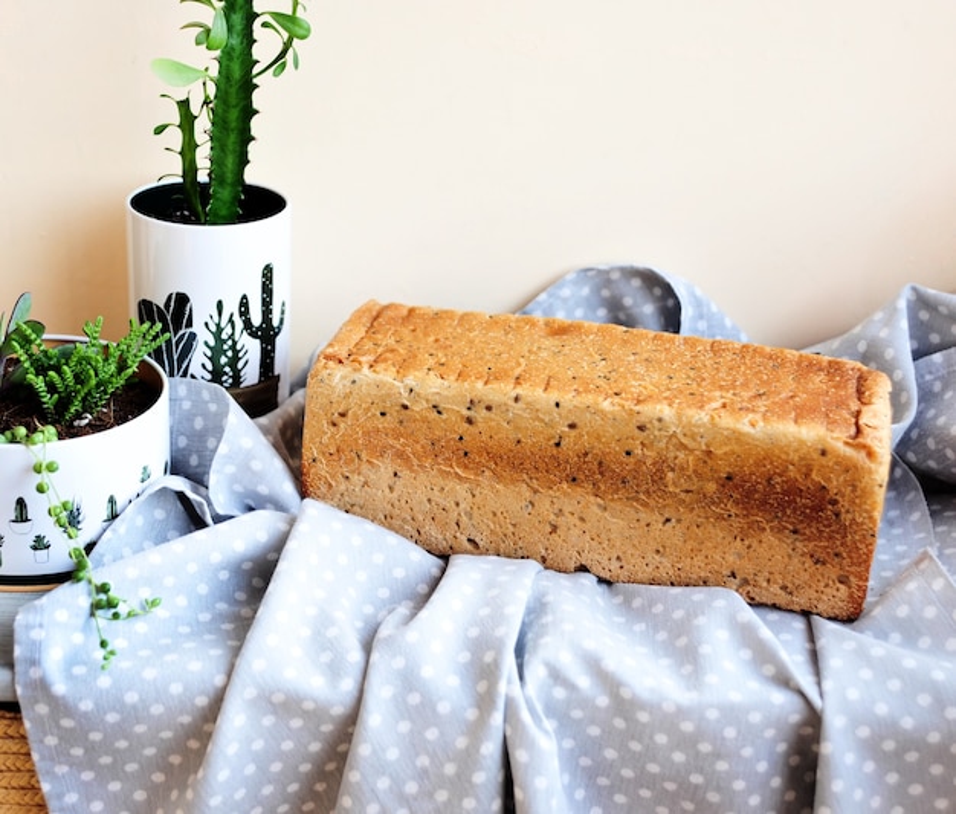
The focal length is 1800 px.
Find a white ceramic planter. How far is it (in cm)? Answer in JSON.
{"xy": [216, 292], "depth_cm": 97.2}
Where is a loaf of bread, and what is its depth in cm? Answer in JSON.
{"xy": [605, 449], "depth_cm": 89.0}
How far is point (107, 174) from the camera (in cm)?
105.1
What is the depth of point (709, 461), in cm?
87.8
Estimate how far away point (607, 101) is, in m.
1.033
